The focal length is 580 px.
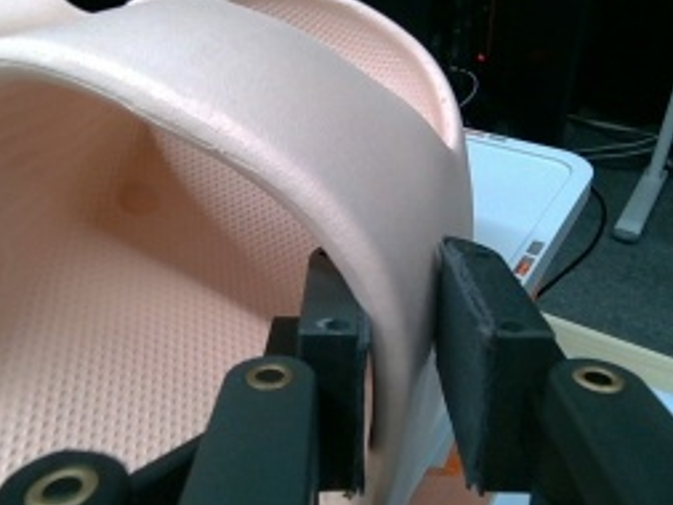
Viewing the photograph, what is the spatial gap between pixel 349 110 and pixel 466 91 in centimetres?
188.5

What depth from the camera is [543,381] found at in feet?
0.241

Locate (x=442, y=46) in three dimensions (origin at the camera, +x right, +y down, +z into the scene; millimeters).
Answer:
(317, -613, 1701)

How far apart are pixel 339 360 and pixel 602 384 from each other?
3.2 cm

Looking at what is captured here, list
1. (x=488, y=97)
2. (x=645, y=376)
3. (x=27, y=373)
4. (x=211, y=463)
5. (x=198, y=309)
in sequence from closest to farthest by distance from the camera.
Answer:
(x=211, y=463), (x=27, y=373), (x=198, y=309), (x=645, y=376), (x=488, y=97)

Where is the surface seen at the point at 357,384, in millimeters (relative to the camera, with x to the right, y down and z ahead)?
(3, 17, 76)

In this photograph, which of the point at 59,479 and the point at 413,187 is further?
the point at 413,187

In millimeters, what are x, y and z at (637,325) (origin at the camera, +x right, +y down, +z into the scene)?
(715, 173, 1364)

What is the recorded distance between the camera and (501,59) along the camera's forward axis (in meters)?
1.721

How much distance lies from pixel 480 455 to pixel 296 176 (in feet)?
0.146

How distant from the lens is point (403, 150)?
11.9cm

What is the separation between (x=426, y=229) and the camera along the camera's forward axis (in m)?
0.110

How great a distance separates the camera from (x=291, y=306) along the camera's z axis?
184 mm

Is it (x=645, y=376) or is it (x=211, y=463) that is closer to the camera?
(x=211, y=463)

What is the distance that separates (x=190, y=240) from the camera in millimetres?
190

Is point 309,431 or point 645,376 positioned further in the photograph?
point 645,376

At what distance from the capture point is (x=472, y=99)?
1867mm

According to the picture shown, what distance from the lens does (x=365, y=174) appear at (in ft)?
0.303

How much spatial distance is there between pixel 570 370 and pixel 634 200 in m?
1.859

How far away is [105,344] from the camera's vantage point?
0.170 metres

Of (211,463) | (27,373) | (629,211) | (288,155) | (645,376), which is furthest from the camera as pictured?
(629,211)

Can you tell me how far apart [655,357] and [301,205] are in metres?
0.436

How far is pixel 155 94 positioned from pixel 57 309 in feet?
0.368
